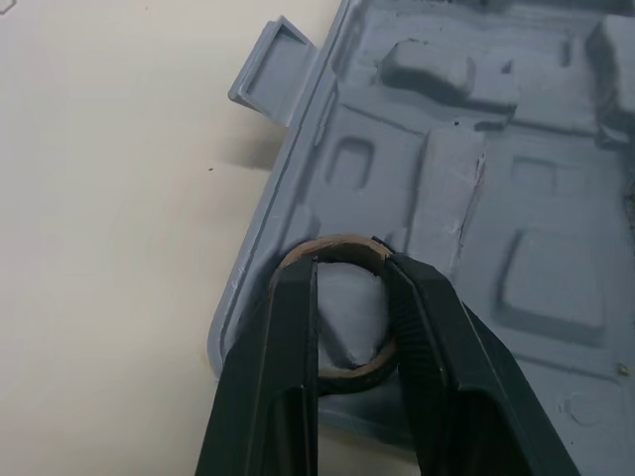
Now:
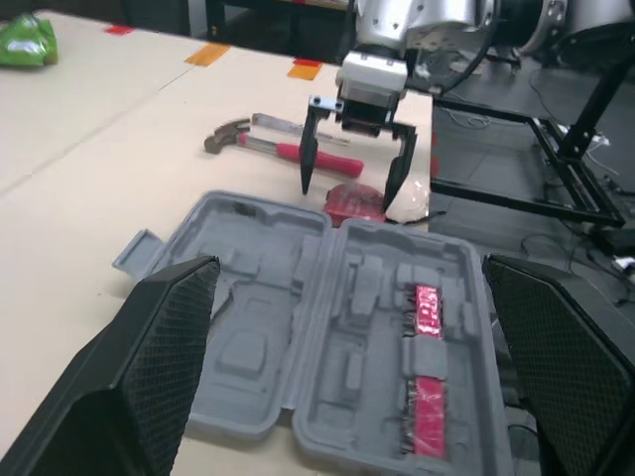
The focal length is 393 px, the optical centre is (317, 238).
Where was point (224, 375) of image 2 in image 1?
[526, 339]
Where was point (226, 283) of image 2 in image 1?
[461, 128]
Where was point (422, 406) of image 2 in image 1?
out of view
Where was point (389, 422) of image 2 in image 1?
out of view
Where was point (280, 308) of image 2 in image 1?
[590, 179]
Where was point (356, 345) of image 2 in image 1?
out of view
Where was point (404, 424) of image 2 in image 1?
out of view
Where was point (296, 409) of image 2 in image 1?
out of view
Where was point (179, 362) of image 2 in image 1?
on the gripper
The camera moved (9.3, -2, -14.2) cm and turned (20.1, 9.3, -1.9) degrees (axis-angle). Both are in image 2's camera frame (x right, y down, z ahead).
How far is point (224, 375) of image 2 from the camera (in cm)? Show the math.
In image 1: (526, 339)
Lens distortion: small
With the camera's turn undone = (526, 339) rotated by (-20.1, -9.3, 1.9) degrees = (471, 500)
Disparity in x = 471 - 224 = 247 px
Pixels from centre = 471 - 317 = 154 px
Depth = (focal length * move right - pixels from centre * move ahead) / disparity = (393 * 9.3 - 154 * (-14.2)) / 247 = (3654.9 - (-2186.8)) / 247 = 5841.7 / 247 = 23.7 cm
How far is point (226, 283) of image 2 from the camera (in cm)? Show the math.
In image 1: (461, 128)
Lens distortion: small
With the camera's turn undone = (461, 128) rotated by (-20.1, -9.3, 1.9) degrees = (389, 274)
Disparity in x = 389 - 226 = 163 px
Pixels from centre = 389 - 317 = 72 px
Depth = (focal length * move right - pixels from centre * move ahead) / disparity = (393 * 9.3 - 72 * (-14.2)) / 163 = (3654.9 - (-1022.4)) / 163 = 4677.3 / 163 = 28.7 cm
